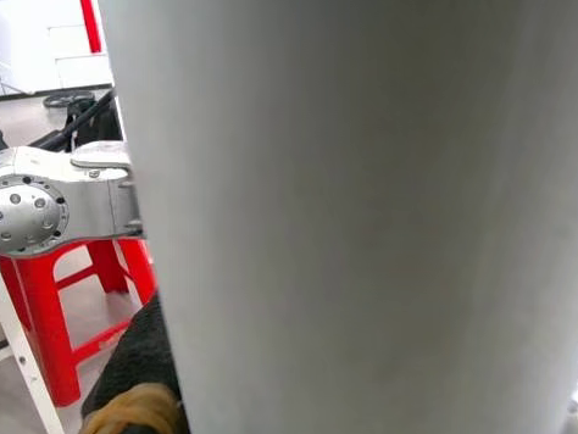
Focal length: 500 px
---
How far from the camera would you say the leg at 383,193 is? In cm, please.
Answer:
4.3 cm
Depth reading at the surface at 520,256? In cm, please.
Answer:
4.6 cm
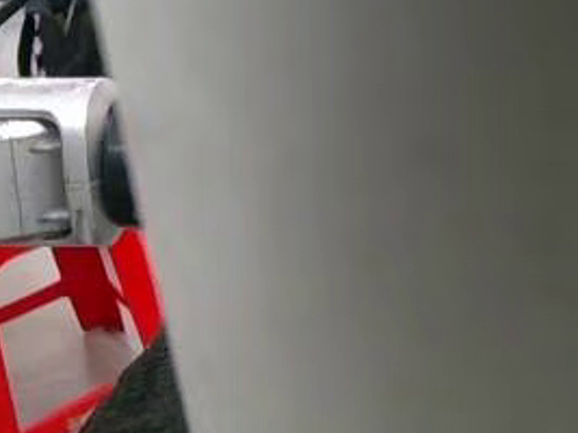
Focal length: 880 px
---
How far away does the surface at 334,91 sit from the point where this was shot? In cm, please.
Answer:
4.4 cm
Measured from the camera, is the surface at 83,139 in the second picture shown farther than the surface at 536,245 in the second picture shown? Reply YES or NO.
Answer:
YES
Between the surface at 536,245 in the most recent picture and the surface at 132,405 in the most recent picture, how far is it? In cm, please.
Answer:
4.8 cm
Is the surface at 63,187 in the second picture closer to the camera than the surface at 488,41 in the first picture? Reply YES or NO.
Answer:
NO
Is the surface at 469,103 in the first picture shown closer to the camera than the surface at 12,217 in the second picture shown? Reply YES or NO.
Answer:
YES
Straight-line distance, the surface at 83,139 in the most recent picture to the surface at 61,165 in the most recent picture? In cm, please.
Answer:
1.1 cm
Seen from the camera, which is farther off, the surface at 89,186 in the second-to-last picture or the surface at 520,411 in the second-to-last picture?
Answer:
The surface at 89,186 in the second-to-last picture
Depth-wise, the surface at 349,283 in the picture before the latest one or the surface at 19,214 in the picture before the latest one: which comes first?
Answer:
The surface at 349,283 in the picture before the latest one
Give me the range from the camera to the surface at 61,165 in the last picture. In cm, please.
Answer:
28.6 cm
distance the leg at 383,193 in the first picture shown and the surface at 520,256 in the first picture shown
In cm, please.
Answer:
1.5 cm
